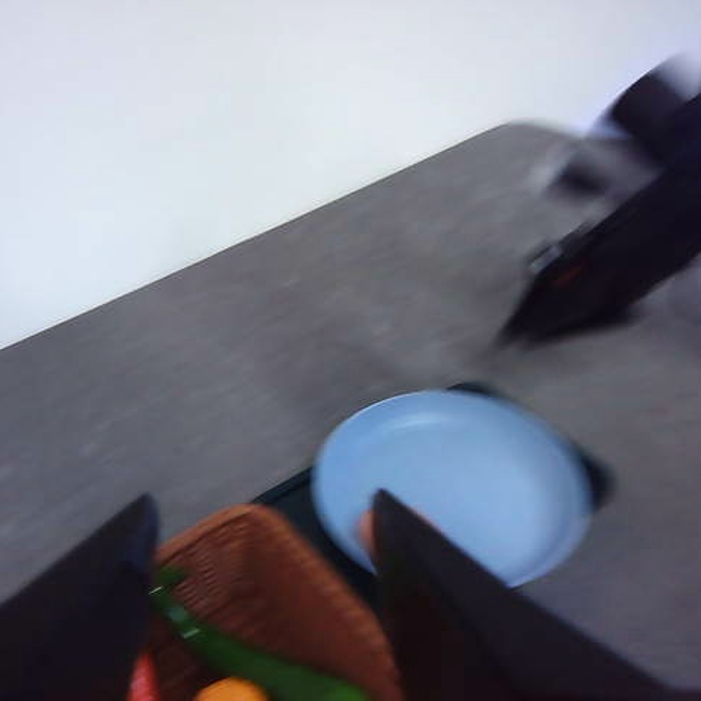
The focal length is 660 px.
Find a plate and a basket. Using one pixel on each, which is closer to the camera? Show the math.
Plate: pixel (466, 459), depth ≈ 58.0 cm
Basket: pixel (259, 583), depth ≈ 48.5 cm
Comparison: 48.5 < 58.0
Closer to the camera: basket
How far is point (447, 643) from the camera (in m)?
0.084
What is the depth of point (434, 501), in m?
0.549
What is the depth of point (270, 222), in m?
0.940
